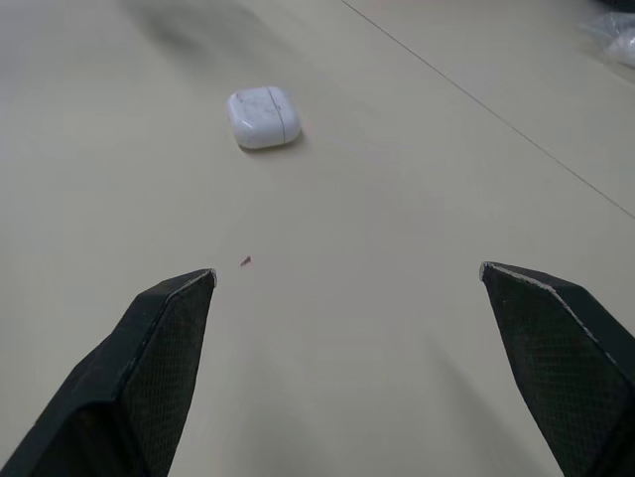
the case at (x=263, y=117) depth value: 0.245 m
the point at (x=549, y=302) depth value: 0.073 m
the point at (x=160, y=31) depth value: 0.329 m
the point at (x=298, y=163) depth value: 0.237 m
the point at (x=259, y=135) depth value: 0.237 m
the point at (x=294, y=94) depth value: 0.283 m
